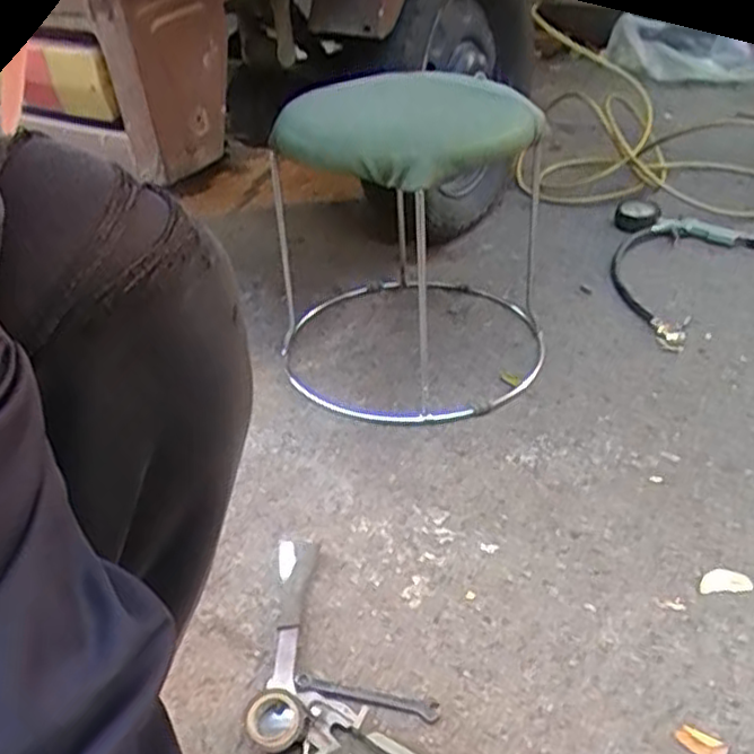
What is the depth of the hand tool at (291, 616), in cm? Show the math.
Edge pixels: (300, 541), (288, 691)
Actual span across the line of sight ~ 13.4 cm
Span in the image = sqrt((300 - 288)**2 + (691 - 541)**2) = 150 px
Focal length ~ 780 px
Distance = focal length * actual span / span in the image = 780 * 13.4 / 150 = 69.7 cm
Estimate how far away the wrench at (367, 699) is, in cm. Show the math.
Edge pixels: (295, 677), (439, 714)
Actual span across the line of sight ~ 12.0 cm
Span in the image = sqrt((439 - 295)**2 + (714 - 677)**2) = 149 px
Distance = focal length * actual span / span in the image = 780 * 12.0 / 149 = 62.8 cm
